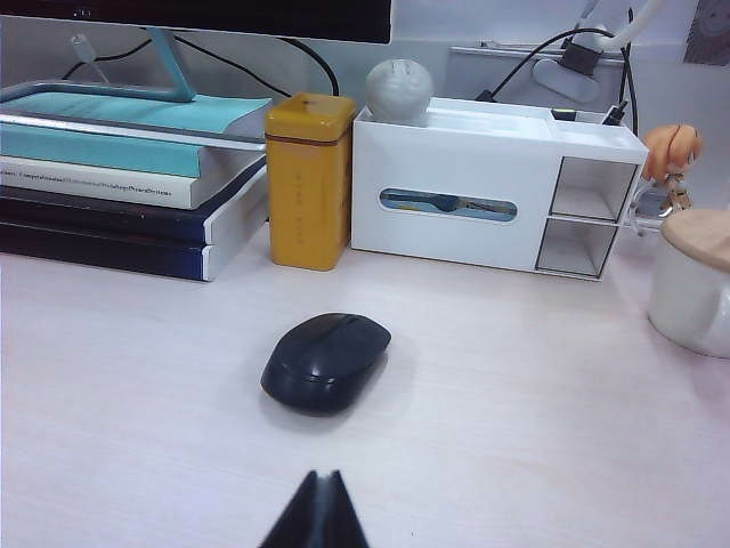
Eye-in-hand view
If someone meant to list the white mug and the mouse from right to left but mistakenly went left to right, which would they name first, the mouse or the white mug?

The mouse

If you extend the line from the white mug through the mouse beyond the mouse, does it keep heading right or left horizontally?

Left

